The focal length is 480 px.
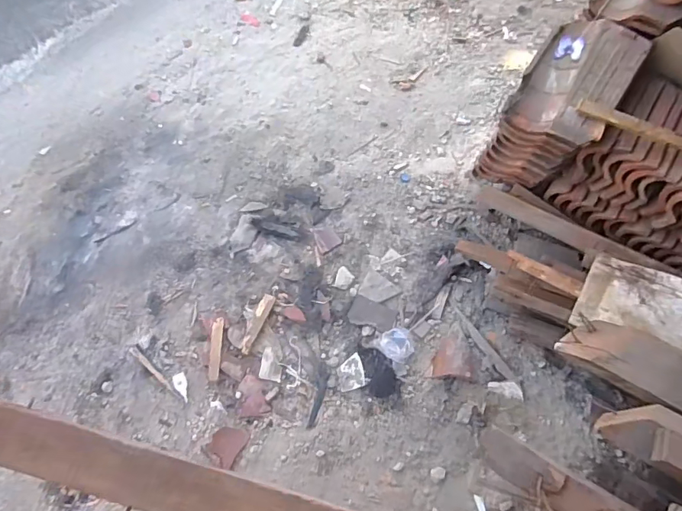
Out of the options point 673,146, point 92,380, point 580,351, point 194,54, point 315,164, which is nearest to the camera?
point 580,351

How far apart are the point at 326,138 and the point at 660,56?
3.394ft

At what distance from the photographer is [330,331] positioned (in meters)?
1.465

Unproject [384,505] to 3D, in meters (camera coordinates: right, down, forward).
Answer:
(0.117, 0.673, 1.290)

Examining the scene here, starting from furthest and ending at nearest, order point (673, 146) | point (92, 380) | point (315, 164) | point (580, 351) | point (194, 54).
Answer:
point (194, 54), point (315, 164), point (92, 380), point (673, 146), point (580, 351)

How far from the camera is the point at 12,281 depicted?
5.021 ft

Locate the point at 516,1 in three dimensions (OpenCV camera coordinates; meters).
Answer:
(0.761, -1.103, 2.065)

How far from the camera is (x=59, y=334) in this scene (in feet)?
4.750

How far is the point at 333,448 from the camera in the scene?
4.406 ft

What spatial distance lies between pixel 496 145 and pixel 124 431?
4.473 feet

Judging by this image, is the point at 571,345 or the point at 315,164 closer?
the point at 571,345

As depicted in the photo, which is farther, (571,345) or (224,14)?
(224,14)

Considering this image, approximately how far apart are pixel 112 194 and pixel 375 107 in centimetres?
100.8

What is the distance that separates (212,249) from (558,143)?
3.515 feet

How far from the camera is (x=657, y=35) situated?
1175 millimetres

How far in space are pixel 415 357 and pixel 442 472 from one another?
319mm

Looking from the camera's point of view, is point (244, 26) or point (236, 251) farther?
point (244, 26)

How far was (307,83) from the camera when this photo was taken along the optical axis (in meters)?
1.877

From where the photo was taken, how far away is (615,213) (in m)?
1.411

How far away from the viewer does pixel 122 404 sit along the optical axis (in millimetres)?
1381

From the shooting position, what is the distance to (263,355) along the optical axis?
1429mm

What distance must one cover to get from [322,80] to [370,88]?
0.190m

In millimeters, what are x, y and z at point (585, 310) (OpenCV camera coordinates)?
(614, 139, 1204)
